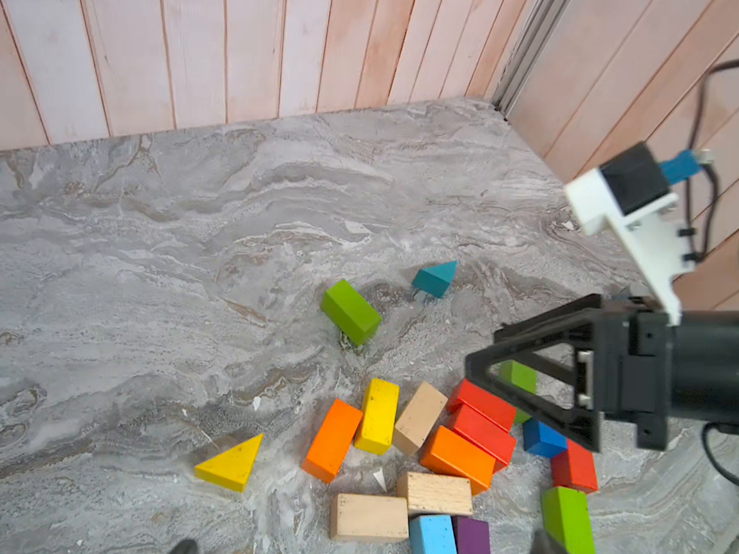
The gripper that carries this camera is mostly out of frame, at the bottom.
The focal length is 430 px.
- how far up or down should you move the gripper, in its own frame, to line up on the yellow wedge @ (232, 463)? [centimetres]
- You'd move 16.6 centimetres down.
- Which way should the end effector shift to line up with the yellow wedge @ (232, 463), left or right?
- For the yellow wedge @ (232, 463), it's left.
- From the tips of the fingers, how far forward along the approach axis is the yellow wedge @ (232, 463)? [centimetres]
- 18.8 centimetres from the fingertips.
